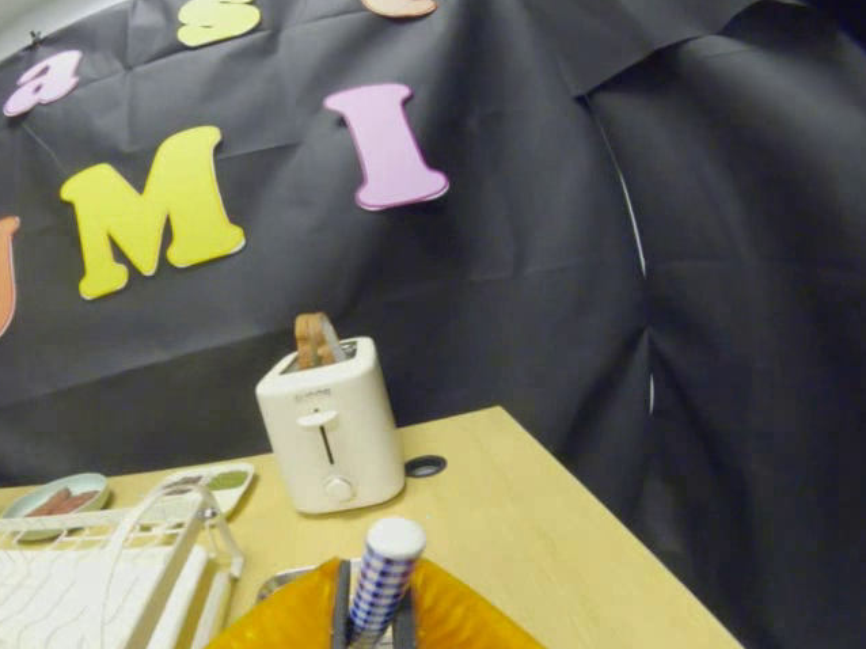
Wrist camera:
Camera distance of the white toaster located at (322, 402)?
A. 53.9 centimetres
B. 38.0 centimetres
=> B
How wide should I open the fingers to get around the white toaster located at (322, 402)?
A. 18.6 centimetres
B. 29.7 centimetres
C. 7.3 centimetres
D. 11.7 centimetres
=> D
